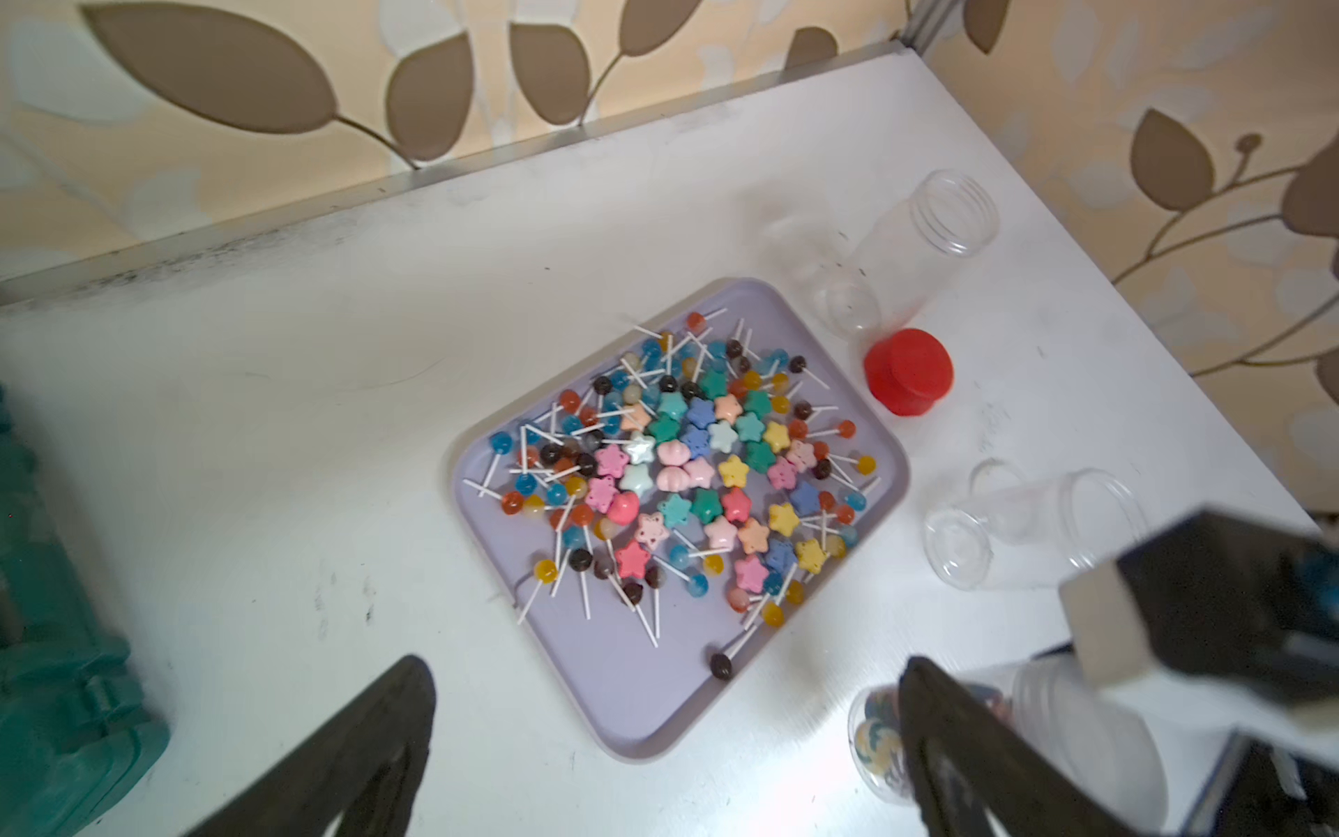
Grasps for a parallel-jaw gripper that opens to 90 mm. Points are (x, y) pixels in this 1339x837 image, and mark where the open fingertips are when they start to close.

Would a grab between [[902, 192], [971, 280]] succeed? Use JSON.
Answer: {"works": true}

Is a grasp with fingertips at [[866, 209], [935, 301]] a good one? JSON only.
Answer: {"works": false, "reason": "slips"}

